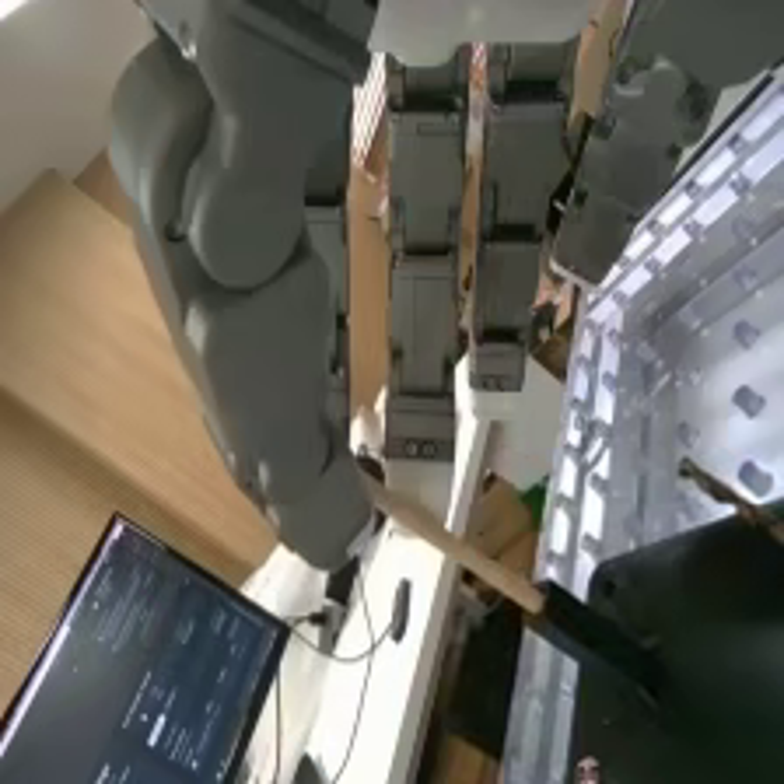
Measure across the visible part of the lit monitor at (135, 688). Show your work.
True size ≈ 31.9 cm
Edges: (47, 641), (244, 748)
Size in the image = √((244 − 47)² + (748 − 641)²) = 224 px
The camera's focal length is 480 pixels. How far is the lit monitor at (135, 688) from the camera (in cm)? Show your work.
Depth = focal length × true size / size in the image = 480 × 31.9 / 224 = 68.4 cm
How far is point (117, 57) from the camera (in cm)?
253.6
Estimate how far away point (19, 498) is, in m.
2.22
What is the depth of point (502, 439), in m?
0.66
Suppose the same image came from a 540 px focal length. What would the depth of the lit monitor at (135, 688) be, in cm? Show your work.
Depth = focal length × true size / size in the image = 540 × 31.9 / 224 = 76.9 cm
